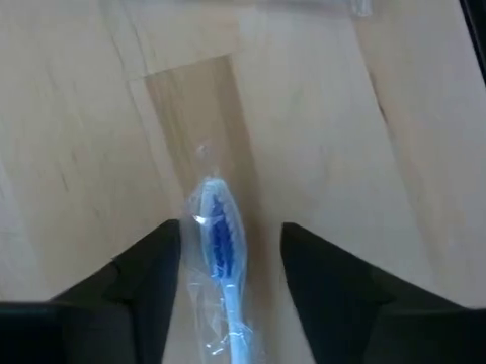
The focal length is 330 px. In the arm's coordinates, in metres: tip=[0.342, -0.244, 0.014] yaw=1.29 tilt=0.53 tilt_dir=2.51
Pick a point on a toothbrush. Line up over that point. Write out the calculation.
Toothbrush: pixel (222, 229)
Spot straight below the gripper: (230, 241)
Gap right in the picture ≈ -0.004 m
Gap up in the picture ≈ 0.004 m
Picture right, in the arm's axes = (cos(yaw), sin(yaw)) = (cos(1.29), sin(1.29)) = (0.277, 0.961)
Picture up, in the arm's axes = (-sin(yaw), cos(yaw)) = (-0.961, 0.277)
Move = gap right * picture right + gap up * picture up = -0.004 * (0.277, 0.961) + 0.004 * (-0.961, 0.277) = (-0.005, -0.003) m
New position = tip + move = (0.342, -0.244) + (-0.005, -0.003) = (0.337, -0.247) m
Distance to move = sqrt((-0.005)^2 + (-0.003)^2) = 0.006 m
Lined up to begin with (within 0.02 m)? 0.006 < 0.02, so yes
